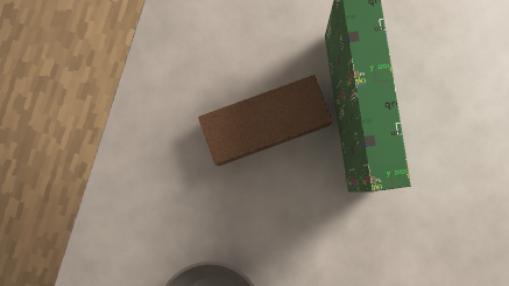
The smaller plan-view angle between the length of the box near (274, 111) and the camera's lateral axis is 20 degrees.
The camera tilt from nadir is 7 degrees.
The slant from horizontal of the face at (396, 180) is 0 degrees.
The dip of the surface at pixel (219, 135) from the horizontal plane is 0 degrees.
